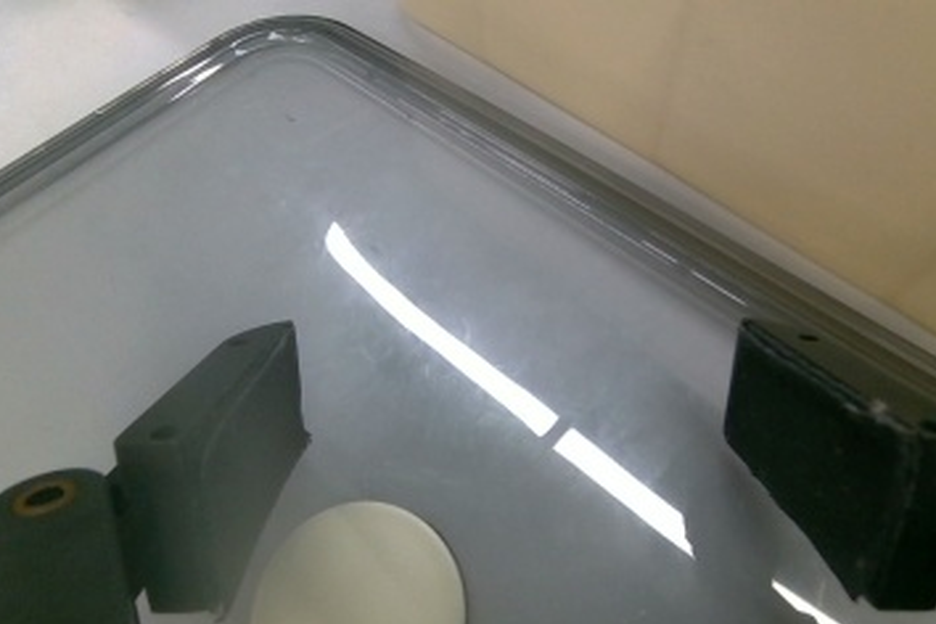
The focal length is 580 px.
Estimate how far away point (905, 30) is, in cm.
8.0
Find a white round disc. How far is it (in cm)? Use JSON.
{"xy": [360, 577], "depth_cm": 9.8}
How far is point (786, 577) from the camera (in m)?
0.095
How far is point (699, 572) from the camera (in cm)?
9.6
